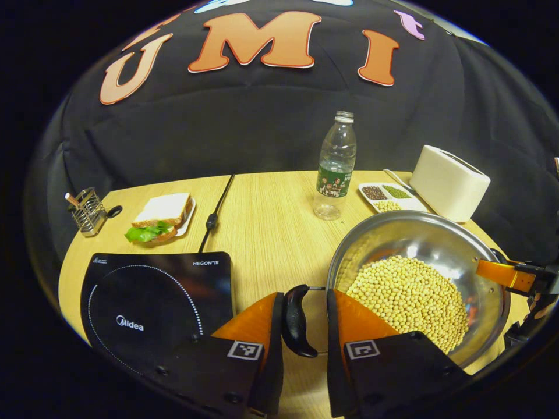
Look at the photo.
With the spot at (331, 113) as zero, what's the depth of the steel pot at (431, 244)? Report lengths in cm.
Roughly -24.0 cm

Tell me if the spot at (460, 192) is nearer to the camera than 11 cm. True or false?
False

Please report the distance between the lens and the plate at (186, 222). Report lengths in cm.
Roughly 34.2 cm

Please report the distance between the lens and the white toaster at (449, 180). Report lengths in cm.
Roughly 30.0 cm

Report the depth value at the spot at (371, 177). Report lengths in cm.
Roughly 53.5 cm

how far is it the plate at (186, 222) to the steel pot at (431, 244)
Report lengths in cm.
Roughly 44.6 cm

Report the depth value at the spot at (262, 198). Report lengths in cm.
Roughly 43.6 cm

